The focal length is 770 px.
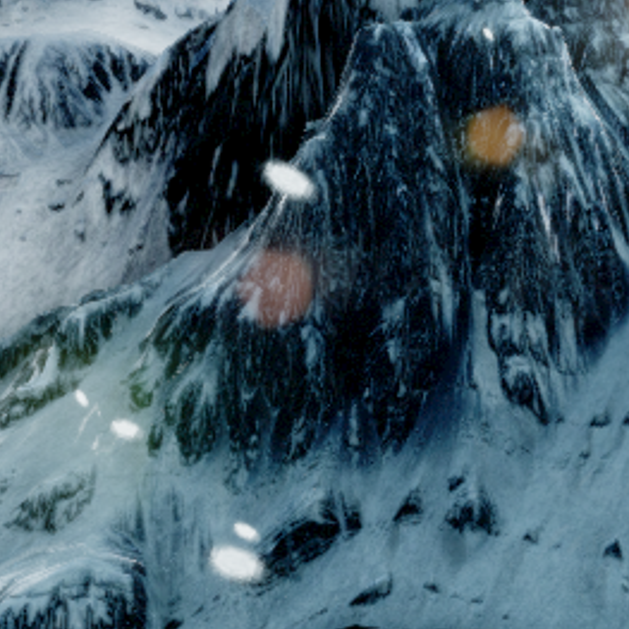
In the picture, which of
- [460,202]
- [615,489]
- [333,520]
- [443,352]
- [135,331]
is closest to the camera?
[615,489]

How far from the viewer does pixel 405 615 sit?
148 inches

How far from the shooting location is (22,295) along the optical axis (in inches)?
261

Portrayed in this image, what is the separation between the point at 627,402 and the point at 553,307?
801mm

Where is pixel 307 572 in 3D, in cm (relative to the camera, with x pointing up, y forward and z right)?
(-127, 415, -1)

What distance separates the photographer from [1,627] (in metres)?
3.78

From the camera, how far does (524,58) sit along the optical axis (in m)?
5.52

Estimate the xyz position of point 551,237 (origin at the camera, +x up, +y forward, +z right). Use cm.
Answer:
(52, 498, 160)

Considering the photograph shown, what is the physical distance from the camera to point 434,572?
3920mm

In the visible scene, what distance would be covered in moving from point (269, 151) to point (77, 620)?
3742mm

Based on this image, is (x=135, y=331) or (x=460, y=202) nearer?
(x=460, y=202)

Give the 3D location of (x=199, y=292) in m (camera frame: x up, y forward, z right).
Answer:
(0.19, 5.58, -0.78)

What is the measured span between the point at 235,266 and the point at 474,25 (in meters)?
2.73

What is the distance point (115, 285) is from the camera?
667cm

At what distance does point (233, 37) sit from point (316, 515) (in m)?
4.35

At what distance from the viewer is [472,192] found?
5.33 m

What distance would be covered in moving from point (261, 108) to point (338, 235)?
1779mm

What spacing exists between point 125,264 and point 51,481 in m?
2.45

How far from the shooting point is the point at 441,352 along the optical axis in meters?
4.79

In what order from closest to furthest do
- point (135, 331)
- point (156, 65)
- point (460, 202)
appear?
point (460, 202), point (135, 331), point (156, 65)

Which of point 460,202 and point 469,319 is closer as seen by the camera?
point 469,319

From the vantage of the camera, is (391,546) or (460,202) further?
(460,202)

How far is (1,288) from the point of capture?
6645 millimetres
